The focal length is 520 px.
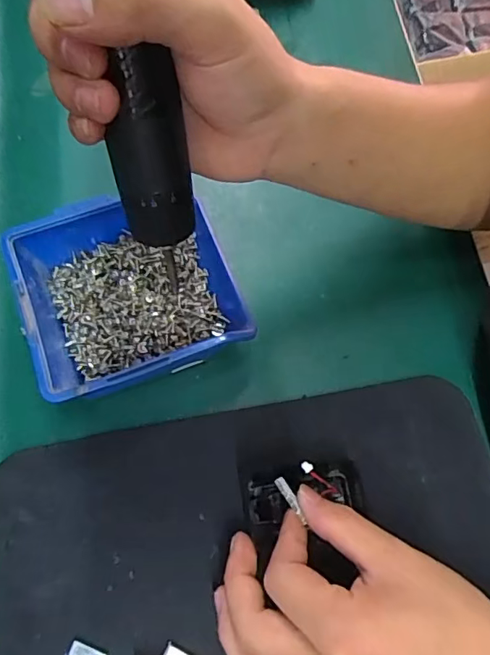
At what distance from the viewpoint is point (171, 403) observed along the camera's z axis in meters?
0.33

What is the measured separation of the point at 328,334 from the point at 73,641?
23.5 cm

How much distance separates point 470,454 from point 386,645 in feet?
0.47

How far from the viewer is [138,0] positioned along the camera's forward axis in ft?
0.53

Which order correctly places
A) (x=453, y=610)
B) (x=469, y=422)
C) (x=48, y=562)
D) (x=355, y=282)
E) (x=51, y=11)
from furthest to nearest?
(x=355, y=282) > (x=469, y=422) > (x=48, y=562) > (x=453, y=610) > (x=51, y=11)

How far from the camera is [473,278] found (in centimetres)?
36.5

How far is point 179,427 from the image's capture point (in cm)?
32.3

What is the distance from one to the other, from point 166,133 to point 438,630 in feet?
0.77

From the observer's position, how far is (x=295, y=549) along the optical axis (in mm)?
246

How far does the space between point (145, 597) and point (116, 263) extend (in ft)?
0.66

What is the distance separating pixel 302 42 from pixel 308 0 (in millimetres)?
46

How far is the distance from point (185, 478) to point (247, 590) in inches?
3.20

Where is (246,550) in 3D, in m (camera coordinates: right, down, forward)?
(0.001, 0.116, 0.266)

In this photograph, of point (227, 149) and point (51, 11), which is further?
point (227, 149)

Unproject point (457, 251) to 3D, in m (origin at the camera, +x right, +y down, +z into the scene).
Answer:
(0.153, -0.054, 0.372)

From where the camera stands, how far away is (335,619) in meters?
0.21

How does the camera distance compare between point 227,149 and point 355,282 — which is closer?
point 227,149

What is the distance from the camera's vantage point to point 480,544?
302 mm

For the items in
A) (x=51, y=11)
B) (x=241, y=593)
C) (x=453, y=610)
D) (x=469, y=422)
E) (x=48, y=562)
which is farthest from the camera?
(x=469, y=422)

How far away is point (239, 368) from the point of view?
0.34 m

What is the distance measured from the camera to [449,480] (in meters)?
0.31

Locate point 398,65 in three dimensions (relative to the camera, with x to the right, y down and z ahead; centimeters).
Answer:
(13.8, -23.6, 47.0)

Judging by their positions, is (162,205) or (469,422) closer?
(162,205)
